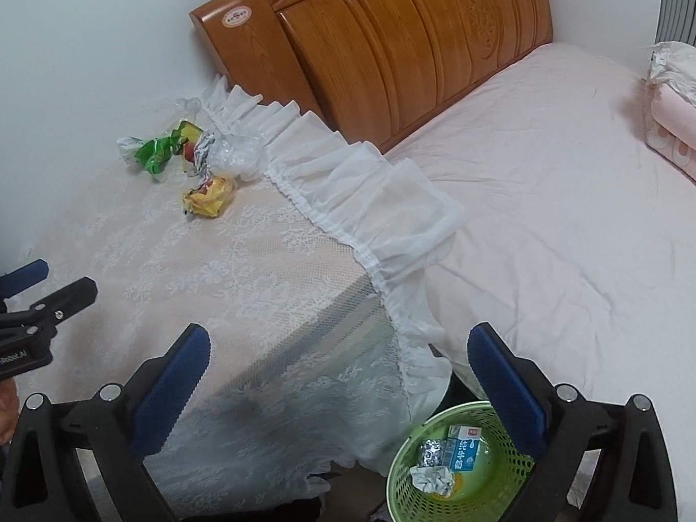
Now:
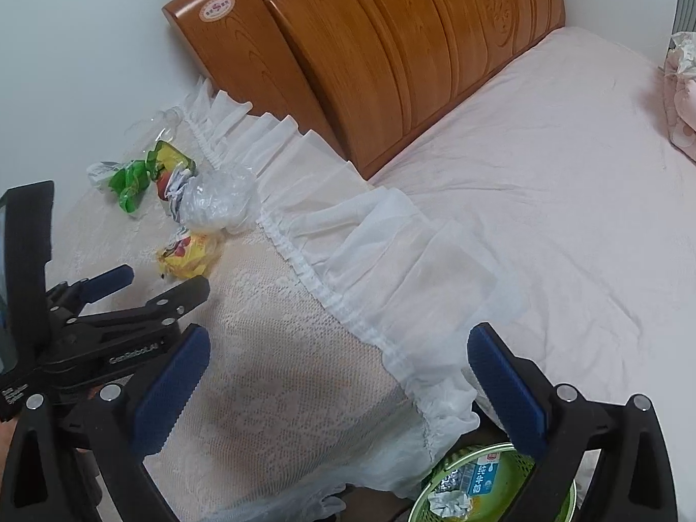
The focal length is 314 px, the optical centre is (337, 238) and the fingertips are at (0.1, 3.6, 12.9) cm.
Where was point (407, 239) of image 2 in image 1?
[377, 178]
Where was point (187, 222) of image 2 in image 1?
[213, 166]
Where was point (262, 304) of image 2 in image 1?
[265, 226]
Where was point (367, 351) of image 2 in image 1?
[343, 249]
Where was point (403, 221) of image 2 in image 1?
[372, 164]
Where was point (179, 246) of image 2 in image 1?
[203, 187]
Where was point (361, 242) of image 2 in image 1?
[339, 176]
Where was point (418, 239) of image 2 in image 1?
[384, 177]
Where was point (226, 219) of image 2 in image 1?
[242, 167]
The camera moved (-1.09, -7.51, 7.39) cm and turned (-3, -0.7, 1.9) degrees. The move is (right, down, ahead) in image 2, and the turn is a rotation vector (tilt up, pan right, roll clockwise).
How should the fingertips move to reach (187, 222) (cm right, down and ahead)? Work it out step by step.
Match in image 1: (213, 166)
Lens distortion: too large to triangulate
Depth by eye ≈ 23.7 cm
Right of the camera ≈ -12.3 cm
Down from the camera ≈ -1.3 cm
Offset = (right, down, depth) − fingertips = (-12.3, -1.3, 23.7) − (0.1, 3.6, 12.9) = (-12.4, -4.9, 10.8) cm
Between the fingers? no
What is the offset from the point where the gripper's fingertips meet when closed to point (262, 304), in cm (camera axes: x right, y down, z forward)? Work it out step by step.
Match in image 1: (265, 226)
Lens distortion: small
Without the rotation = (265, 226) rotated by (3, 0.7, -1.9) degrees = (268, 212)
Disparity in y = 212 − 304 = -92 px
Pixels from centre = 212 − 238 = -26 px
Depth = (focal length × move down − pixels from centre × move ahead) / disparity = (314 × (-7.51) − (-26) × 7.39) / (-92) = (-2358.14 − (-192.14)) / (-92) = -2166 / (-92) = 23.5 cm
Right of the camera ≈ -5.8 cm
Down from the camera ≈ 5.1 cm
Offset = (right, down, depth) − fingertips = (-5.8, 5.1, 23.5) − (0.1, 3.6, 12.9) = (-5.9, 1.5, 10.6) cm
Between the fingers? no
